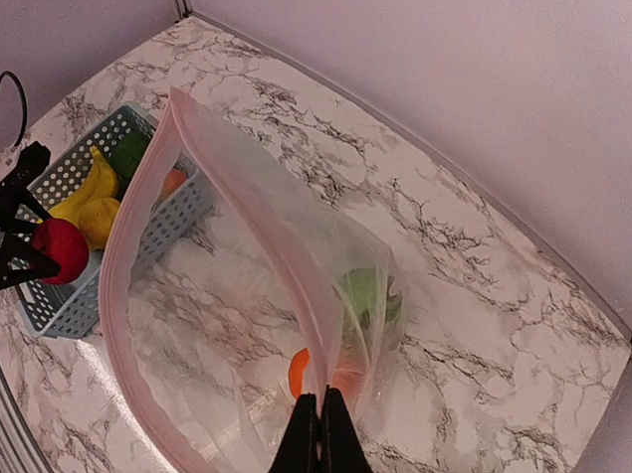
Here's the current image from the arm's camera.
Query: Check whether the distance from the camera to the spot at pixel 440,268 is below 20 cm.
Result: no
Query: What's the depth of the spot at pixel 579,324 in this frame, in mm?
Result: I'd say 374 mm.
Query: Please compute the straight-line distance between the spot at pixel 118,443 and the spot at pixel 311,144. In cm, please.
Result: 48.2 cm
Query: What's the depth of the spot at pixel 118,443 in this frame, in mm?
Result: 314 mm from the camera.
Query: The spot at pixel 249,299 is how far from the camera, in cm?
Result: 39.5 cm.
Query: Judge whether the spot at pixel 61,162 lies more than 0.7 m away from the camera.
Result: no
